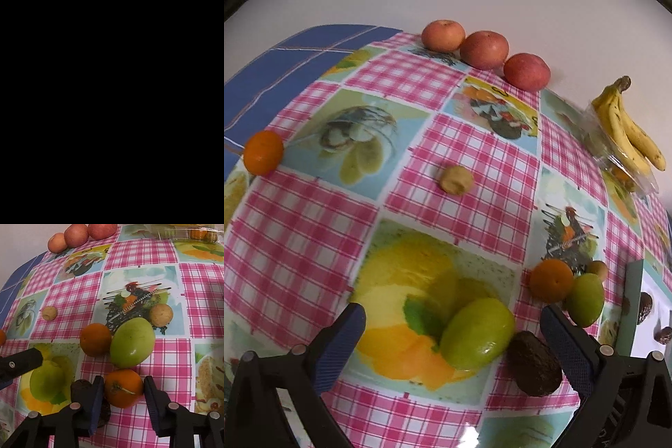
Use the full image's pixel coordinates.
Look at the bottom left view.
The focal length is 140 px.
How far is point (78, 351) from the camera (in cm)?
16.9
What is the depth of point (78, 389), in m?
0.127
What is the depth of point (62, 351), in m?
0.176
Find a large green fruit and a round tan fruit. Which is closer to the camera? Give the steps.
Large green fruit: at (133, 344), depth ≈ 11.5 cm
Round tan fruit: at (161, 315), depth ≈ 13.5 cm
Depths: 11.5 < 13.5
Answer: large green fruit
